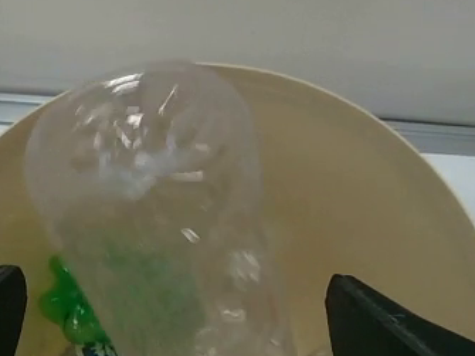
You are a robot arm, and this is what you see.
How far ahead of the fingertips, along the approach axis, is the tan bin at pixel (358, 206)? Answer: 11.4 cm
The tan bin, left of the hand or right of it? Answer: Right
